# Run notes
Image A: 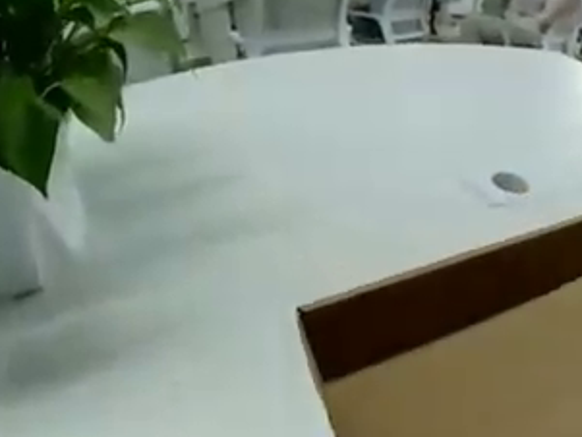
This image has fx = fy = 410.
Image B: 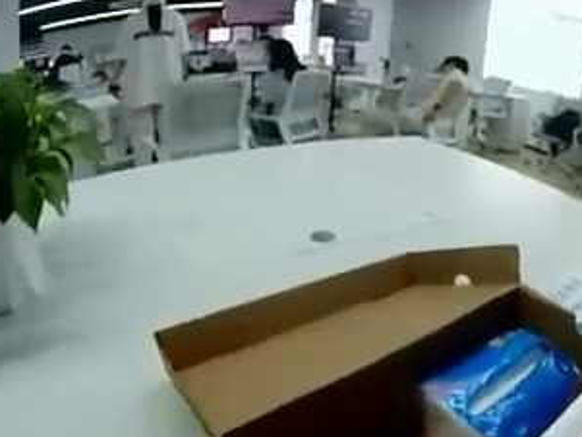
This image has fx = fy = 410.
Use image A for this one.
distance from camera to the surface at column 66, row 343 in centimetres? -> 27.5 cm, roughly.
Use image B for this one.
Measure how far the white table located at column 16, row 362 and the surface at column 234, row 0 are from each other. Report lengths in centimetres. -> My estimate is 328.5 cm.
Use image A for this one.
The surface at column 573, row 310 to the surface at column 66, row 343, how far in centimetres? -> ~33.9 cm
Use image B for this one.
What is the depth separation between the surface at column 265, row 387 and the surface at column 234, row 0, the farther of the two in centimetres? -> Looks like 276.6 cm.
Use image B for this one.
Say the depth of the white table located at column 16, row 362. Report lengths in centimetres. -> I'd say 37.0 cm.
